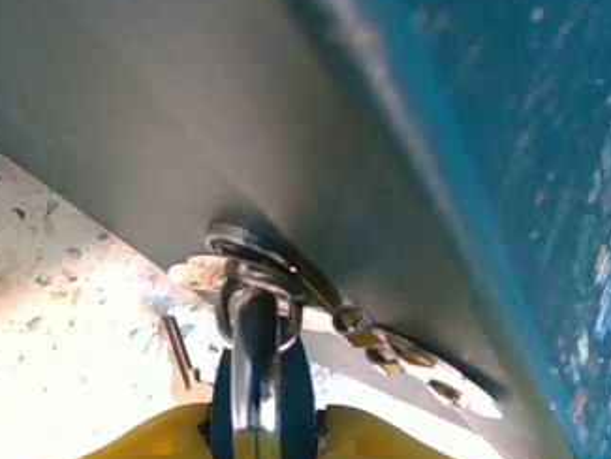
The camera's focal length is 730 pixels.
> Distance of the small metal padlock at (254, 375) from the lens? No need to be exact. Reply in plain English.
The camera sees the small metal padlock at (254, 375) at a depth of 8 cm.
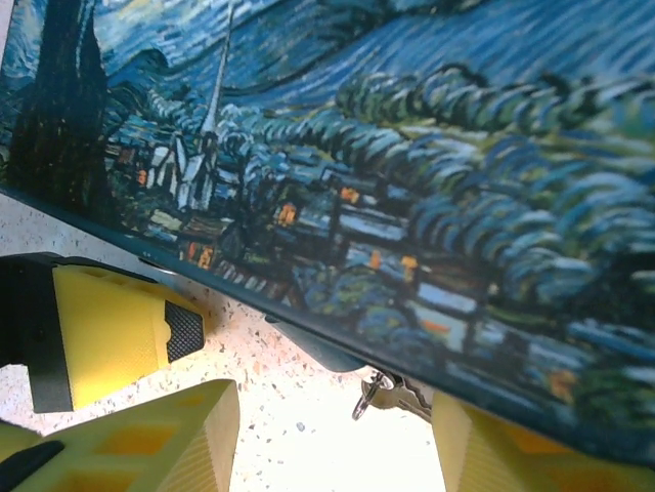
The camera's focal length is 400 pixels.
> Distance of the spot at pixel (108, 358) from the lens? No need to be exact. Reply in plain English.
The camera sees the spot at pixel (108, 358) at a depth of 15 cm.
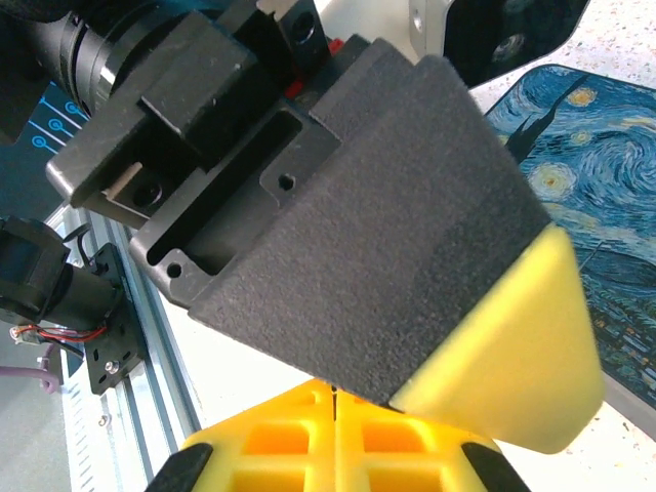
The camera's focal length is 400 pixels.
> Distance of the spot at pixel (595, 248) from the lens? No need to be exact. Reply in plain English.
The camera sees the spot at pixel (595, 248) at a depth of 18 cm.
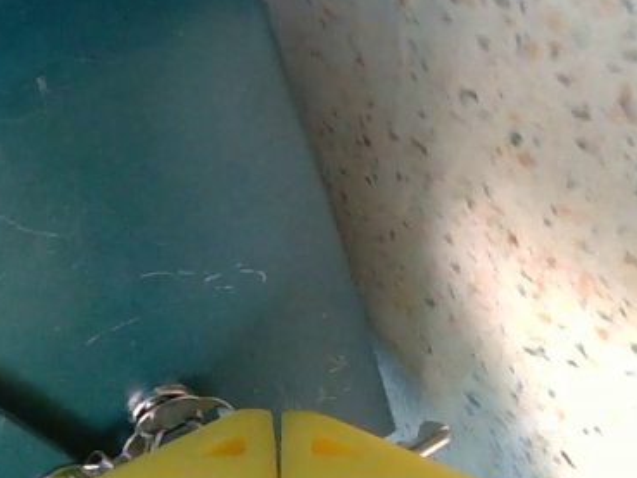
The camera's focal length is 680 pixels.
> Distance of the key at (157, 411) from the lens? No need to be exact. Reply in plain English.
The camera sees the key at (157, 411) at a depth of 12 cm.
